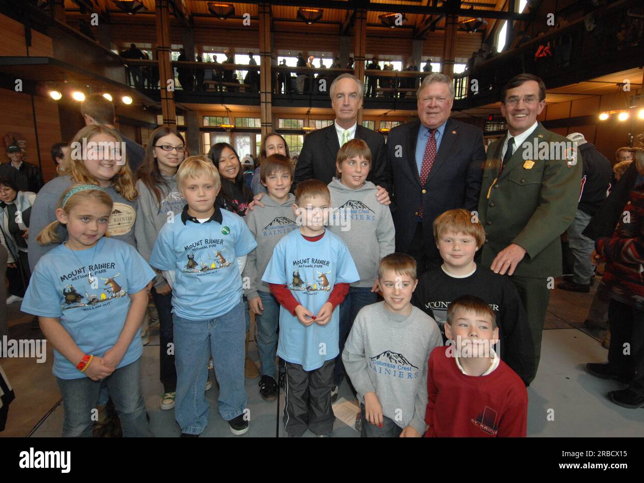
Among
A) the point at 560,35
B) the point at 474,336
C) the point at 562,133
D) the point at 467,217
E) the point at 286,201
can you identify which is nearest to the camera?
the point at 474,336

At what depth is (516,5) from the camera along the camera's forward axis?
50.4 feet

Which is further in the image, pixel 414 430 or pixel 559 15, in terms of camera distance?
pixel 559 15

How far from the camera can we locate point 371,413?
1853 millimetres

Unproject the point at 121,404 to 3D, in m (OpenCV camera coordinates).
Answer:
(-1.10, 0.89, 1.83)

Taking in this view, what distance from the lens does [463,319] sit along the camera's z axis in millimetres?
1579

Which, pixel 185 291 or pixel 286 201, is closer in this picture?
pixel 185 291

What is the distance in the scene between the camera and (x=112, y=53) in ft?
40.6

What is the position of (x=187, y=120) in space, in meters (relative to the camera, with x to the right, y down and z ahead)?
(-6.63, -5.99, 16.46)

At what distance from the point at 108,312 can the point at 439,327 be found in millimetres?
1866

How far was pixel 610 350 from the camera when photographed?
9.27ft

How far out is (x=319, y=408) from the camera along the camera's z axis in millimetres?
2131

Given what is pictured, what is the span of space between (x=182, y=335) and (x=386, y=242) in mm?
1521

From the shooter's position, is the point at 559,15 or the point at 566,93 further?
the point at 559,15

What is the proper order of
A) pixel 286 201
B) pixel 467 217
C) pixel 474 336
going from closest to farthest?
pixel 474 336 < pixel 467 217 < pixel 286 201

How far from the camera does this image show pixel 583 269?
16.1 ft

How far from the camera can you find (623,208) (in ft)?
9.39

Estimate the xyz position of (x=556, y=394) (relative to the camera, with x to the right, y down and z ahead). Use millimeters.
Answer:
(1852, 1206, 2620)

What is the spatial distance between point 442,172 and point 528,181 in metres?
0.58

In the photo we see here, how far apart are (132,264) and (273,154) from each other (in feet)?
3.98

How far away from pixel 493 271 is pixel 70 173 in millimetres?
2642

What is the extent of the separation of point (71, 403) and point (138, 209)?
1.18 metres
